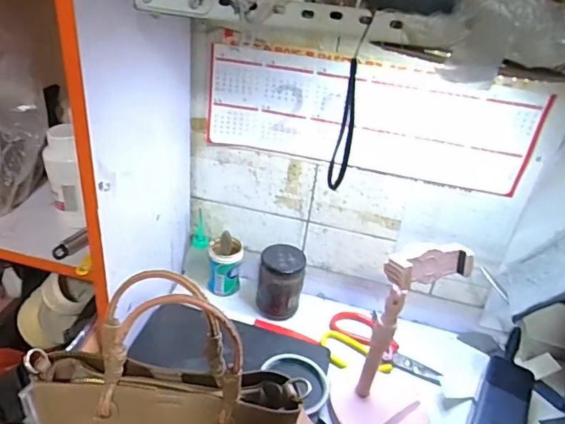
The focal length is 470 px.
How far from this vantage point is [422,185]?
2.119 feet

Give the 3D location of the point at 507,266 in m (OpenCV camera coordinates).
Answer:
(0.303, 0.074, 0.665)

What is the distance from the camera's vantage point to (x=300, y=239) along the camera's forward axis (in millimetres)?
745

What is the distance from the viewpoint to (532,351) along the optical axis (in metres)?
0.720

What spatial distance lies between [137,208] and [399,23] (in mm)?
356

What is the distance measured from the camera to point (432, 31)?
1.246 ft

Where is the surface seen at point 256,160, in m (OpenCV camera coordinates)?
(-0.038, -0.076, 0.694)

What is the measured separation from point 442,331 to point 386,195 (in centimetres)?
22.7

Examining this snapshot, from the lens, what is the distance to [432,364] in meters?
0.744

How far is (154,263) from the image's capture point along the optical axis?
63.8 centimetres

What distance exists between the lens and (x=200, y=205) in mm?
754

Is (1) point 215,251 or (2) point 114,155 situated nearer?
(2) point 114,155

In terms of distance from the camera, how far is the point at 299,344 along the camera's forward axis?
0.644 m

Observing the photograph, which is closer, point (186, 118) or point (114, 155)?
point (114, 155)

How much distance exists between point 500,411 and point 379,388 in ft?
0.440

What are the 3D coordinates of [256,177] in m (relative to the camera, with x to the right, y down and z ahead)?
(-0.039, -0.052, 0.708)

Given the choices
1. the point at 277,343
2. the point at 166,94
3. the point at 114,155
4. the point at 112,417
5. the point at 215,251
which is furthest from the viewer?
the point at 215,251

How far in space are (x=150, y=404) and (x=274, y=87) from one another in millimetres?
423

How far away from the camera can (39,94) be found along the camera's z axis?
0.576 metres

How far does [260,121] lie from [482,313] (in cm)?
42.7

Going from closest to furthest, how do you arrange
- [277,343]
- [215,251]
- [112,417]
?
[112,417] → [277,343] → [215,251]

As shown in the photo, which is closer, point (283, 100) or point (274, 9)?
point (274, 9)

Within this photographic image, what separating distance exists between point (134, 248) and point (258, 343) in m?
0.206
